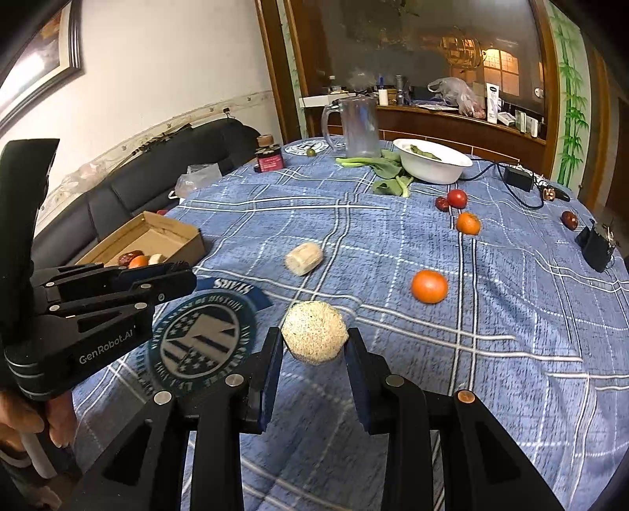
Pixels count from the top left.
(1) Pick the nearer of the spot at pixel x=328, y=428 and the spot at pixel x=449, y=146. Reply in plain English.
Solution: The spot at pixel x=328, y=428, it seems.
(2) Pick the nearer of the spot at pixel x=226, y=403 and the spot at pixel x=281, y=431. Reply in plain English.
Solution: The spot at pixel x=226, y=403, it seems.
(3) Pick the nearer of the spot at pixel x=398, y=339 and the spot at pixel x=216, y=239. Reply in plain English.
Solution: The spot at pixel x=398, y=339, it seems.
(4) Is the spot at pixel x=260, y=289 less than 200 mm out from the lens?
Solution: No
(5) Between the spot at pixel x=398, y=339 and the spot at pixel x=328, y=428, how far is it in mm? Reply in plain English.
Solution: Estimated: 88 mm.
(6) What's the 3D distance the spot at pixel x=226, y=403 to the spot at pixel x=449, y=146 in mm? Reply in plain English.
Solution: Close to 1025 mm.
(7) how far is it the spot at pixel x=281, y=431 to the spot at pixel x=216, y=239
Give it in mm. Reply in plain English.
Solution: The distance is about 267 mm.
